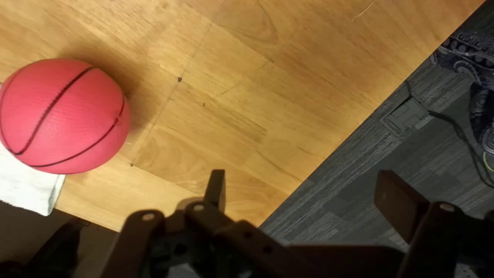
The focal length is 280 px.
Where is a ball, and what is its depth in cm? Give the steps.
Position in the image: (64, 115)
Edges: (65, 59), (65, 174)
Size in the image = 174 - 59 = 115 px
Physical size ~ 10.8 cm
Depth = focal length * physical size / size in the image = 280 * 10.8 / 115 = 26.3 cm
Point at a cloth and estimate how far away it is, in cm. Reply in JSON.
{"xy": [27, 185], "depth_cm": 40.6}
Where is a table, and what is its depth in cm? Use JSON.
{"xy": [239, 96], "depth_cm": 35.2}
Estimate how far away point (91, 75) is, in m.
0.269
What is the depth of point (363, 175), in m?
1.611
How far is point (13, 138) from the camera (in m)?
0.244
